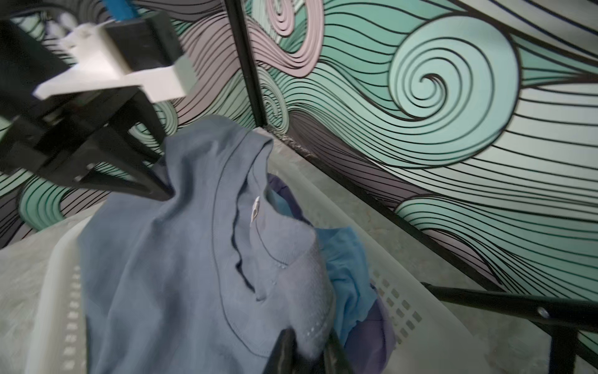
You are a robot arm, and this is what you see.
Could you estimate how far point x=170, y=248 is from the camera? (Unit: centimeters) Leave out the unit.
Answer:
20.1
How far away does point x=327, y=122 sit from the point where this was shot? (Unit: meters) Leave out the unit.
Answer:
0.426
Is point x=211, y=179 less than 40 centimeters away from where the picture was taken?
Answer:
Yes
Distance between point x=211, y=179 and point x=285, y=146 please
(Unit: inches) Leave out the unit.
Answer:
13.2
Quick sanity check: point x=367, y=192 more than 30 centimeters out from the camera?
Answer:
Yes
